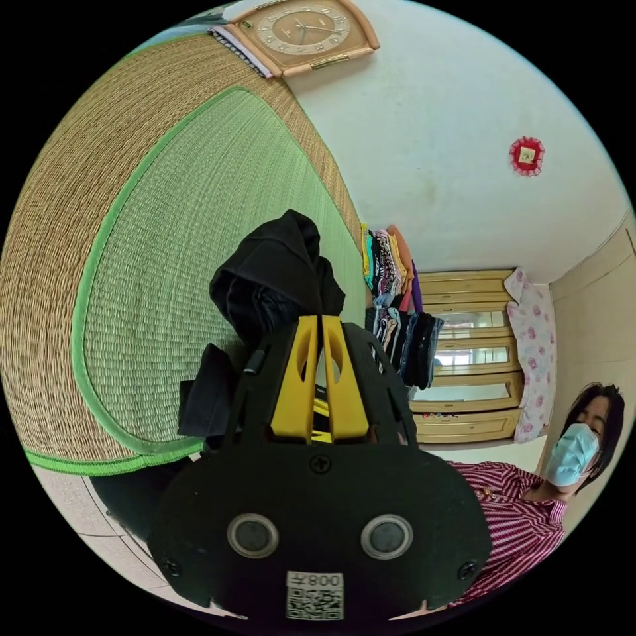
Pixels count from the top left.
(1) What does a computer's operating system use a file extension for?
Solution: To identify the file's type
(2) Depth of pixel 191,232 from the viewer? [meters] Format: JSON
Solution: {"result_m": 0.164}
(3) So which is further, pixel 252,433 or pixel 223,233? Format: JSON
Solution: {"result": "pixel 223,233"}
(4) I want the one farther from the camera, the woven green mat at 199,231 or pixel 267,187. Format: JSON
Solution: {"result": "pixel 267,187"}
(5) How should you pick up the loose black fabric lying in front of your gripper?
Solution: Pinch a fold and lift gently.
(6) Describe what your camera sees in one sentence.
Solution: A gripper with yellow jaws is held over black fabric on a green woven mat, with stacks of folded clothes, a wooden cabinet, a clock and a person in a face mask around it.
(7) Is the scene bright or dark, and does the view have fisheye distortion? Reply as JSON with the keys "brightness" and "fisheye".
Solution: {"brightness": "bright", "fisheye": true}
